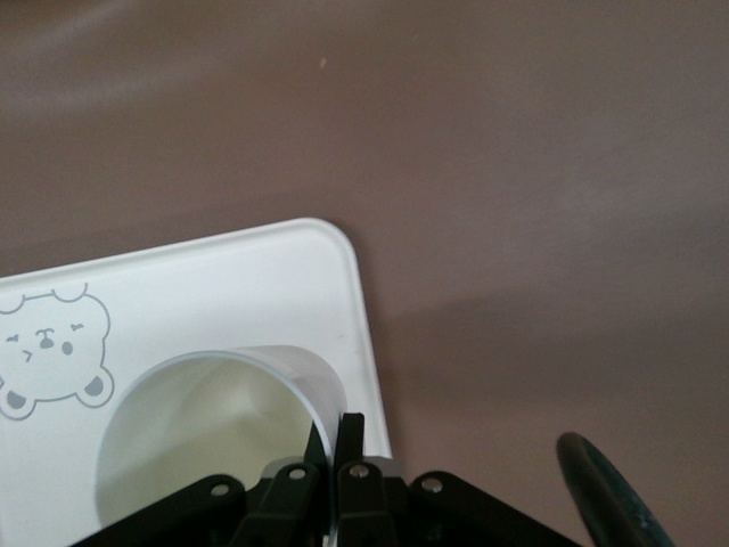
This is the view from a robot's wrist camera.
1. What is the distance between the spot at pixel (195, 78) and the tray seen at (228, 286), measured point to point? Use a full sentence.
In the real scene, the spot at pixel (195, 78) and the tray seen at (228, 286) are separated by 0.150 meters, point to point.
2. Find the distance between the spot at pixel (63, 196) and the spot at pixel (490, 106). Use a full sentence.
The estimated distance from the spot at pixel (490, 106) to the spot at pixel (63, 196) is 0.311 meters.
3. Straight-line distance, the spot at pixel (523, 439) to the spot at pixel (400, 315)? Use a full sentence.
distance from the spot at pixel (523, 439) to the spot at pixel (400, 315) is roughly 0.115 meters
